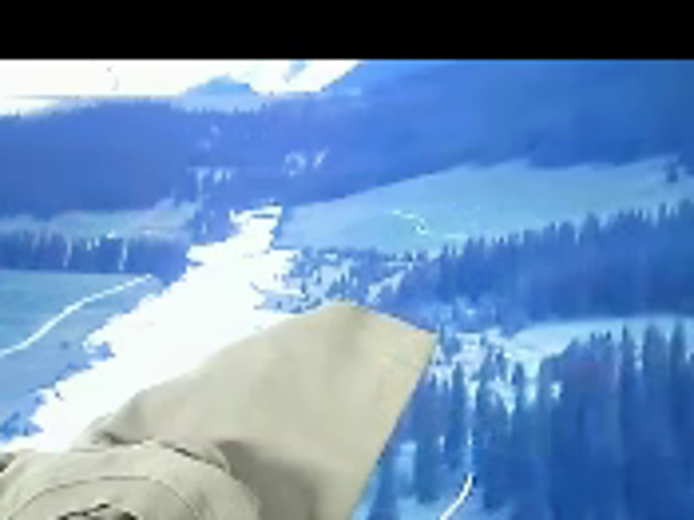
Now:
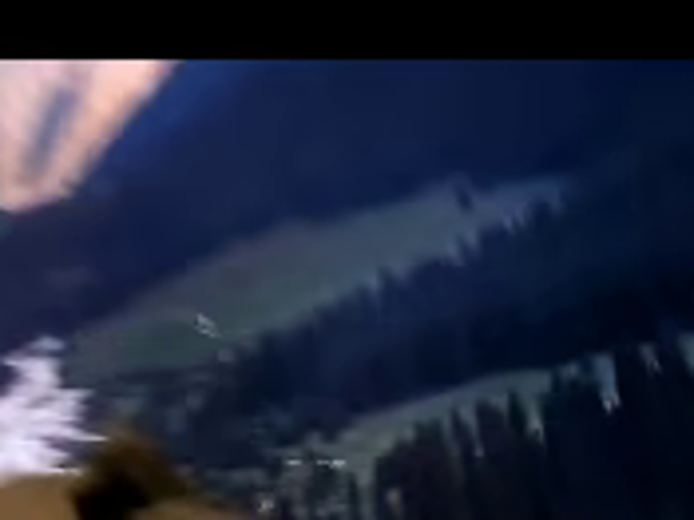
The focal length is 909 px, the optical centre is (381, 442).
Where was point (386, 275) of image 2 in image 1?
[589, 218]
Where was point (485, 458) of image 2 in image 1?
[643, 370]
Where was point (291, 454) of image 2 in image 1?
[470, 340]
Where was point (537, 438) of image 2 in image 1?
[691, 363]
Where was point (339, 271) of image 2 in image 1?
[551, 207]
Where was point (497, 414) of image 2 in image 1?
[661, 340]
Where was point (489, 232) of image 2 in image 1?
[688, 204]
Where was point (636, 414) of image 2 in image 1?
out of view
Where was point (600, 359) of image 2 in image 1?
out of view
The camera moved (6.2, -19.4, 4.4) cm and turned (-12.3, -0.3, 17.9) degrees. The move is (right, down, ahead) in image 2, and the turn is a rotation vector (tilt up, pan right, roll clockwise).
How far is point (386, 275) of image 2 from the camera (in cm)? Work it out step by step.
In image 1: (589, 218)
Lens distortion: small
Without the rotation = (589, 218) rotated by (12.3, 0.3, -17.9) degrees = (494, -63)
Disparity in y = -63 - 275 = -338 px
Pixels from centre = -63 - 442 = -505 px
Depth = (focal length × move down - pixels from centre × move ahead) / disparity = (909 × (-19.4) - (-505) × 4.4) / (-338) = (-17634.6 - (-2222)) / (-338) = -15412.6 / (-338) = 45.6 cm
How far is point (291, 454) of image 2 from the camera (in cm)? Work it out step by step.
In image 1: (470, 340)
Lens distortion: small
Without the rotation = (470, 340) rotated by (12.3, 0.3, -17.9) degrees = (411, 112)
Disparity in y = 112 - 454 = -342 px
Pixels from centre = 112 - 442 = -330 px
Depth = (focal length × move down - pixels from centre × move ahead) / disparity = (909 × (-19.4) - (-330) × 4.4) / (-342) = (-17634.6 - (-1452)) / (-342) = -16182.6 / (-342) = 47.3 cm
